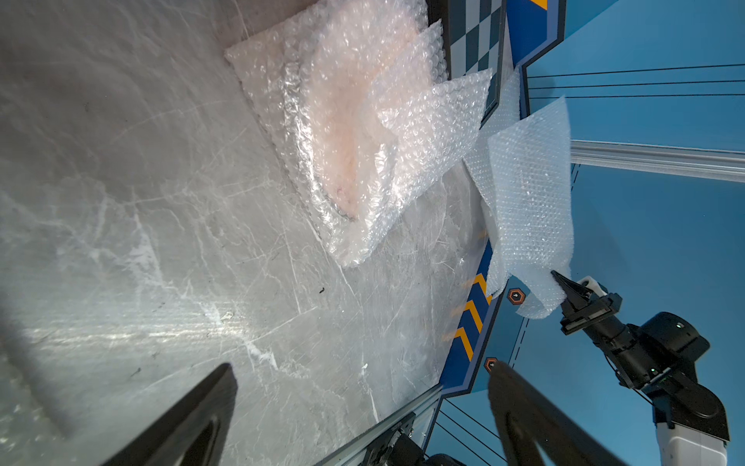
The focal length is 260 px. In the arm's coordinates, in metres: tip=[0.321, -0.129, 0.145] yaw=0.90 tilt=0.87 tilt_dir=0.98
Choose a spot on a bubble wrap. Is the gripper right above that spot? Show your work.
Bubble wrap: pixel (358, 172)
Spot straight below the gripper: (214, 257)
Offset right in the picture ≈ 0.077 m
Offset up in the picture ≈ 0.049 m
Picture right, in the arm's axes = (cos(yaw), sin(yaw)) = (cos(0.90), sin(0.90)) = (0.622, 0.783)
Picture up, in the arm's axes = (-sin(yaw), cos(yaw)) = (-0.783, 0.622)
Move = offset right · picture right + offset up · picture up = 0.077 · (0.622, 0.783) + 0.049 · (-0.783, 0.622) = (0.010, 0.091) m
Goal = tip + move = (0.321, -0.129) + (0.010, 0.091) = (0.331, -0.038) m
Distance to move = √(0.010² + 0.091²) = 0.092 m
Lined up (within 0.02 m)? 0.092 ≥ 0.02, so no
